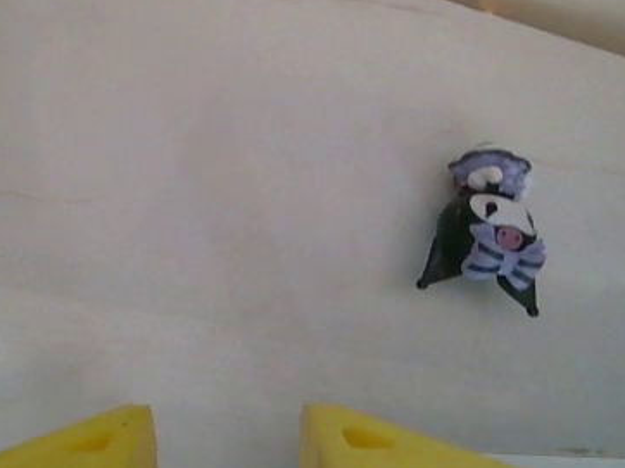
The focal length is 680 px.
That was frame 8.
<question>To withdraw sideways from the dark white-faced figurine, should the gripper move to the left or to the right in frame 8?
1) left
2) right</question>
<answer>1) left</answer>
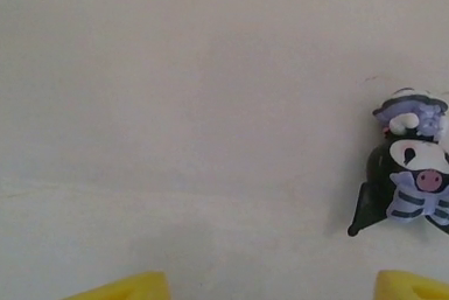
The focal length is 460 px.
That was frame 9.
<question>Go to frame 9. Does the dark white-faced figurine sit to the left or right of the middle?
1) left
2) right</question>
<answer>2) right</answer>
